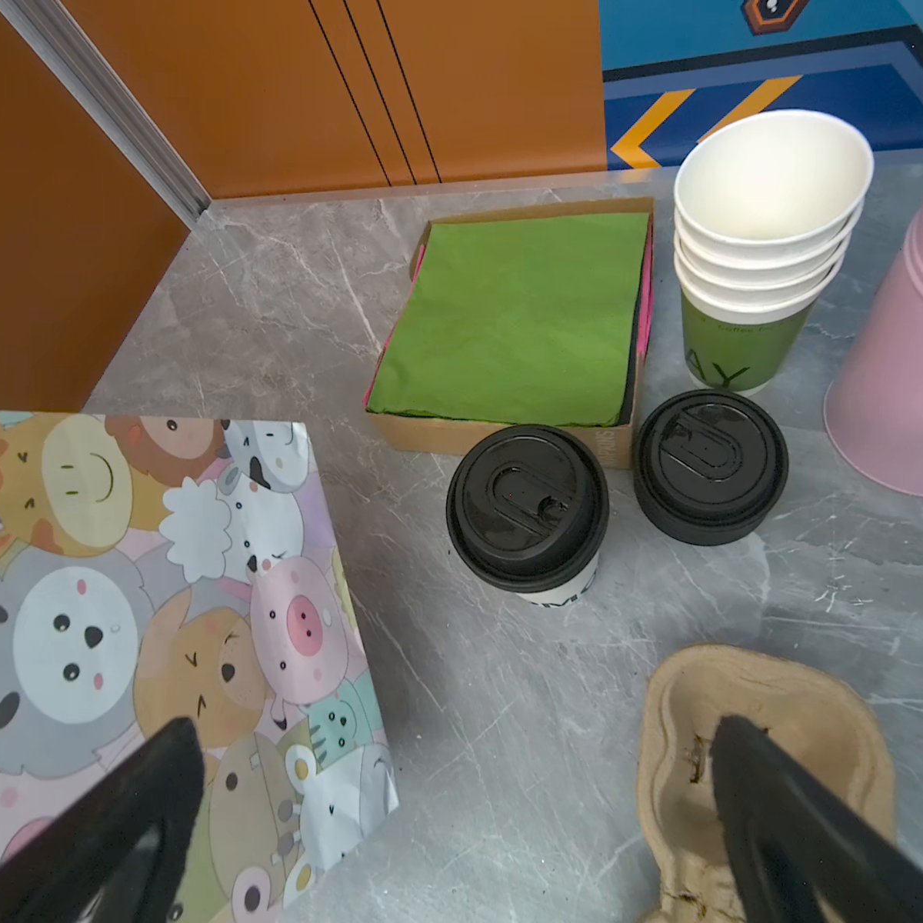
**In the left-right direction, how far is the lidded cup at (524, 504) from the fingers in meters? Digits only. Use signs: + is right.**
+0.033

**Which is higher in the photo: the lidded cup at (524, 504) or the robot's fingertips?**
the lidded cup at (524, 504)

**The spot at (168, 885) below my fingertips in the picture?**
yes

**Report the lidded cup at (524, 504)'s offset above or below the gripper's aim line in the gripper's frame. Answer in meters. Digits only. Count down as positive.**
+0.054

